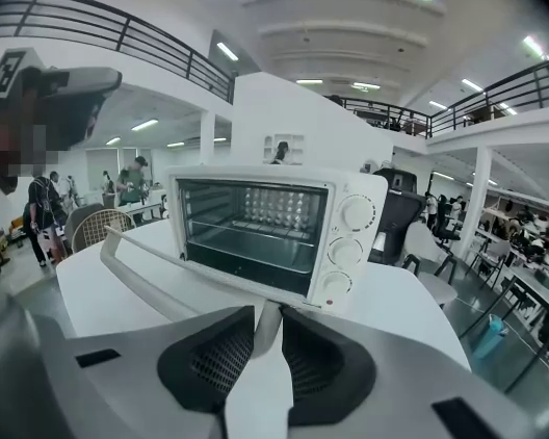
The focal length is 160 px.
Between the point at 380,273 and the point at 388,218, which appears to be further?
the point at 388,218

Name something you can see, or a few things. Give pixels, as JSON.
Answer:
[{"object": "long white door handle", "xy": [138, 286]}]

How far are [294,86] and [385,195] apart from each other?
4.017m

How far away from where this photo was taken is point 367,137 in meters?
3.040

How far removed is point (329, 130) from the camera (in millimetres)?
3127

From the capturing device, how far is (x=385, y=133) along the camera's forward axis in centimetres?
347.9

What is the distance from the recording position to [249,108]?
3227mm

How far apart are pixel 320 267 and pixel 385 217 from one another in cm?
122.3

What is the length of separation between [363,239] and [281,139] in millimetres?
3579

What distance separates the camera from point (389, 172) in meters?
1.015

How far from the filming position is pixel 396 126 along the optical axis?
11.515ft

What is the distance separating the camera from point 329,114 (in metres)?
3.033

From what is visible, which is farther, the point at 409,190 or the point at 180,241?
the point at 409,190

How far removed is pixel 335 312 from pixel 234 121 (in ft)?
13.555

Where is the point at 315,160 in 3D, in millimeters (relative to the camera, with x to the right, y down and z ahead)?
(906, -1301, 3345)

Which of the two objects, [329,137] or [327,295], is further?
[329,137]

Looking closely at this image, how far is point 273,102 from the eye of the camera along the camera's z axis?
10.178 ft

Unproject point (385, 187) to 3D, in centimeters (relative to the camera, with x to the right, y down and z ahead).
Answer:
(14.9, -4.4, 18.8)
